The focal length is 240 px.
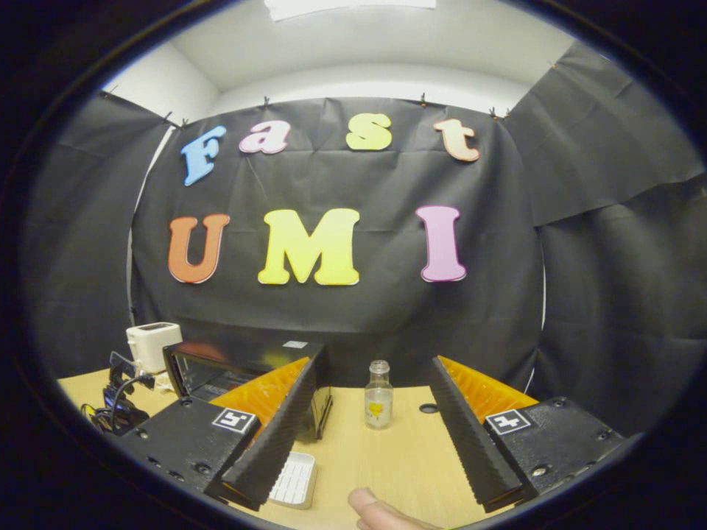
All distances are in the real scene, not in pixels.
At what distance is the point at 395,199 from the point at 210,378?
0.894 m

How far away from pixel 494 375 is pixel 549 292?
41.6cm

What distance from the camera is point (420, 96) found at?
0.934 meters

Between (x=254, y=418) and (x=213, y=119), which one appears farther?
(x=213, y=119)

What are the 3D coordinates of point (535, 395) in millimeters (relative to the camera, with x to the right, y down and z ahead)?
(725, 603, 591)

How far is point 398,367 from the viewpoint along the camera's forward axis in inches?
28.33

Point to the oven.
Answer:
(244, 372)

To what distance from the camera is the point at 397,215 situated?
80.1 centimetres

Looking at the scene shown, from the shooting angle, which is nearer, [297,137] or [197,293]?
[197,293]

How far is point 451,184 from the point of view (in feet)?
2.655

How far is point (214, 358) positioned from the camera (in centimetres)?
38.7

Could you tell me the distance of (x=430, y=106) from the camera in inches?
35.58

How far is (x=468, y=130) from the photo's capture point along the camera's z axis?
848 mm

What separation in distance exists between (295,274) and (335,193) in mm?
361

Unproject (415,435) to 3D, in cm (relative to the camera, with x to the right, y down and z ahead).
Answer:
(12.6, 42.1, 37.2)

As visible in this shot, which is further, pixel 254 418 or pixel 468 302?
pixel 468 302

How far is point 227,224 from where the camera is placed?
32.08 inches

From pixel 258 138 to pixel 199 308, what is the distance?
0.871 m
